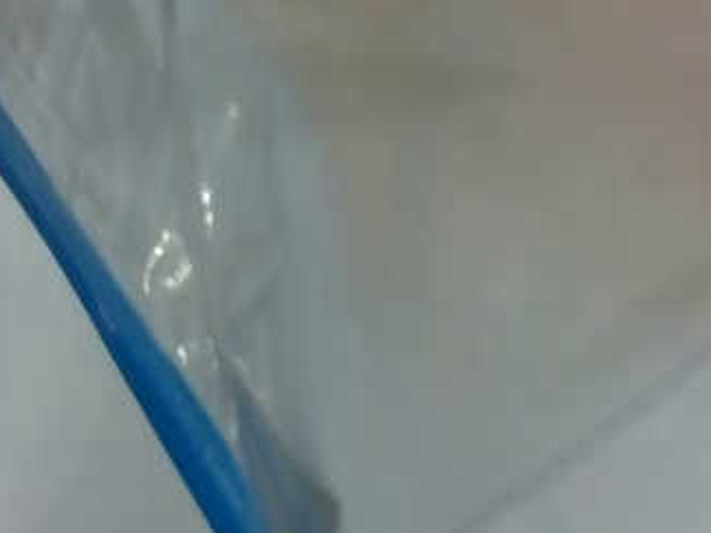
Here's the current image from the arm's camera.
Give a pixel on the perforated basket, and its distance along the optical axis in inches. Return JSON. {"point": null, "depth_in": null}
Estimate the camera's range to the spot at pixel [397, 459]. Report lengths in inches. Return JSON. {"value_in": 11}
How far apart, point to point, are the bag at [472, 212] and the spot at pixel [102, 390]? Report lengths in inches. Return JSON. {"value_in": 7}
Which is more close to camera, the spot at pixel [502, 56] or the spot at pixel [23, 371]? Return JSON. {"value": "spot at pixel [502, 56]"}
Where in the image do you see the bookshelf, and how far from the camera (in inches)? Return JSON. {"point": null, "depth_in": null}
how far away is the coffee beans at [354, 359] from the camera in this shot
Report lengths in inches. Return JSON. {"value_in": null}
